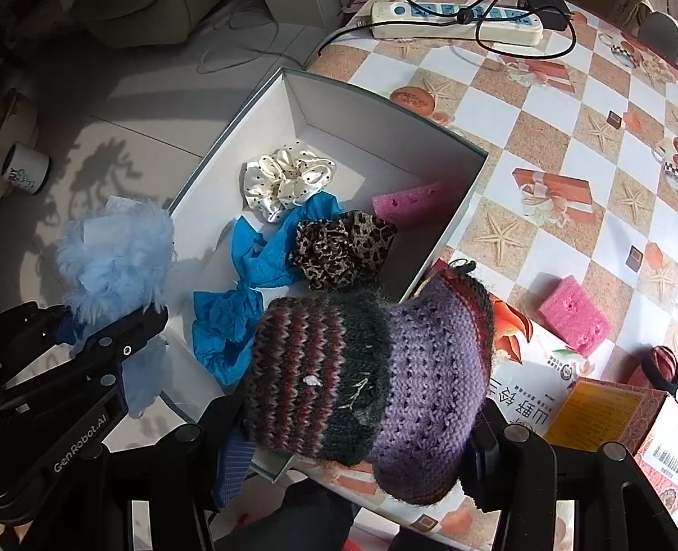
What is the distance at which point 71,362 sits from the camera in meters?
0.113

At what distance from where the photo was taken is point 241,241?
0.312 m

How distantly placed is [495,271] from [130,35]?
174.4cm

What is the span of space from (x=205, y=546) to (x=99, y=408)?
8.3 cm

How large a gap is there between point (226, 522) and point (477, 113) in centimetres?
119.0

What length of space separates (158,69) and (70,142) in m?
0.654

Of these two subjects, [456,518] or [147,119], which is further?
[147,119]

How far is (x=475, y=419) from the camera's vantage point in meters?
0.086

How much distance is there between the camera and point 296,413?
0.266 ft

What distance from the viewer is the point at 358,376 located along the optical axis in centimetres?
8.1

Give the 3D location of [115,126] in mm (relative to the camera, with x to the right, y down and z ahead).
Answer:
(-1035, -684, 1248)

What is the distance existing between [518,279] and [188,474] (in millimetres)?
309

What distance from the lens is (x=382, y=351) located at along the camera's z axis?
84mm

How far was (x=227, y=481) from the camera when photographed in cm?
7.0

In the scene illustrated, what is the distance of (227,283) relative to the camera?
346 mm

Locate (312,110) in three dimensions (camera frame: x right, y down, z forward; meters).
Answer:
(-0.029, -0.169, 0.327)

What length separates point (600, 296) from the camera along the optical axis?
0.890ft

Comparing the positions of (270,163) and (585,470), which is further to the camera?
(270,163)

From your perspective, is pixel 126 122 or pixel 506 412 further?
pixel 126 122

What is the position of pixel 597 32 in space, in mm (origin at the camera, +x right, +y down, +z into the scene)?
(380, -366, 309)

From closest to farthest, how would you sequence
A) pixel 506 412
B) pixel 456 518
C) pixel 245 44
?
pixel 506 412 → pixel 456 518 → pixel 245 44

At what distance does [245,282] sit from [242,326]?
40mm

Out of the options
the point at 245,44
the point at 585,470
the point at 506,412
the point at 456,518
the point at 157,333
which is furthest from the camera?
the point at 245,44
